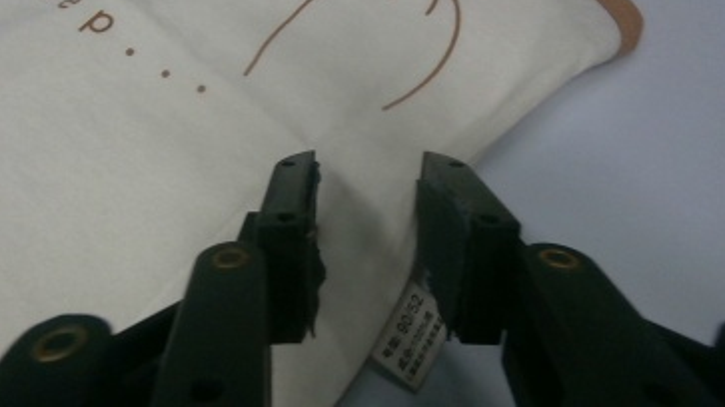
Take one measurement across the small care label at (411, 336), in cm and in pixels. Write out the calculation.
Physical size ≈ 1.2 cm
Edges: (388, 323), (437, 350)
Apparent size = √((437 − 388)² + (350 − 323)²) = 56 px
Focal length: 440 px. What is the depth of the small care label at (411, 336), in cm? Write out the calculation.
Depth = focal length × physical size / apparent size = 440 × 1.2 / 56 = 9.4 cm
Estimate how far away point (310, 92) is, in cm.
12.7
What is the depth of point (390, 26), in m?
0.137
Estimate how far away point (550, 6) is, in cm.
13.8
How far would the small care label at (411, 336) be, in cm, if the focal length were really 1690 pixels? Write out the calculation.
Depth = focal length × physical size / apparent size = 1690 × 1.2 / 56 = 36.2 cm
